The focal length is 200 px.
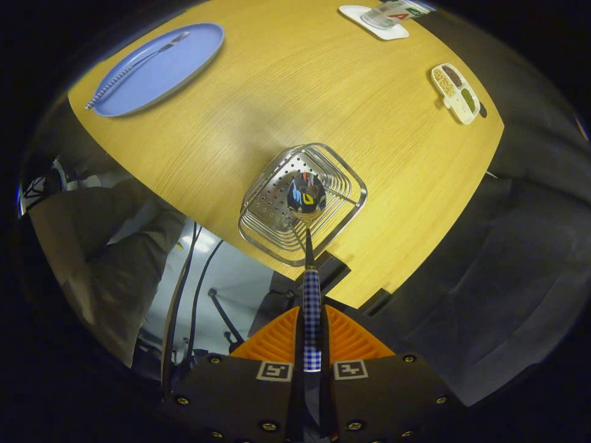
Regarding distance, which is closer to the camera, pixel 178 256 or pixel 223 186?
pixel 223 186

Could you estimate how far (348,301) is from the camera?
1.153ft

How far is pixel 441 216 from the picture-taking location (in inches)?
12.72

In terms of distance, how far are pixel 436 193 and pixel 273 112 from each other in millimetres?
311

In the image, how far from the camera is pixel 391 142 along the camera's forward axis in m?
0.250

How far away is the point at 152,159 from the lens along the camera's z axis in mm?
198

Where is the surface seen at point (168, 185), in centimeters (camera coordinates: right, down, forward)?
(-16.3, -5.4, 21.7)

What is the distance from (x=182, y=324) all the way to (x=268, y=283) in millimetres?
704

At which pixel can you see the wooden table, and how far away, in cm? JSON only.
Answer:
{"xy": [309, 104], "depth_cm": 21.3}

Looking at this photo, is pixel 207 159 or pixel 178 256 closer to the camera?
pixel 207 159

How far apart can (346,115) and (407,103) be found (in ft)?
0.399

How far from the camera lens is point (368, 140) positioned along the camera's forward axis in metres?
0.244

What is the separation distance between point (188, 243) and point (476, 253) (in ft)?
3.927

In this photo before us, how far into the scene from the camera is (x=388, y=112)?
9.10 inches

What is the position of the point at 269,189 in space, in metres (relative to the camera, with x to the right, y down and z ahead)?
(-0.031, -0.044, 0.235)

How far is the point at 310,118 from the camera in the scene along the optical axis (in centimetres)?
22.0

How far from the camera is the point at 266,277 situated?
101.1 cm
